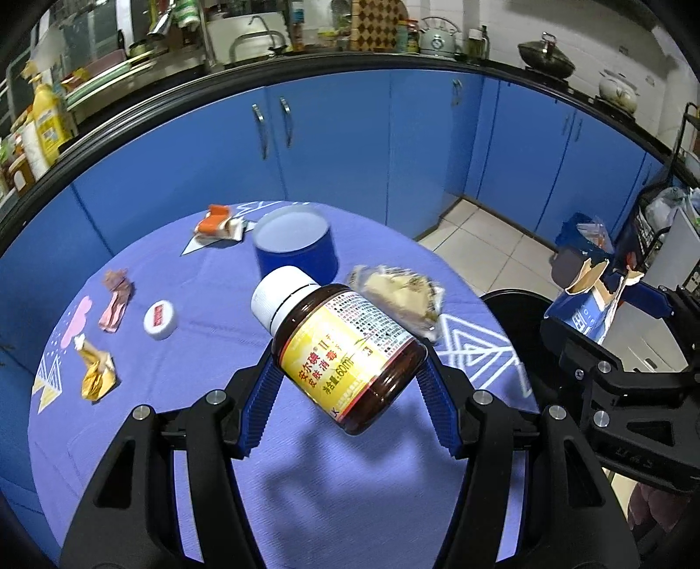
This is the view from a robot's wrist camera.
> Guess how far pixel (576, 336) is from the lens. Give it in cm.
About 9.1 cm.
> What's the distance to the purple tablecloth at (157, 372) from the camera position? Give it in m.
About 0.189 m.
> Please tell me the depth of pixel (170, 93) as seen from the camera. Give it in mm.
About 291 mm.
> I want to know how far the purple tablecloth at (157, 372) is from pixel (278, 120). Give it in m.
About 0.468 m.
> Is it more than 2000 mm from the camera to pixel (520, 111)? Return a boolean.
False
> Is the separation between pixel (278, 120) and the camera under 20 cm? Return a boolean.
False
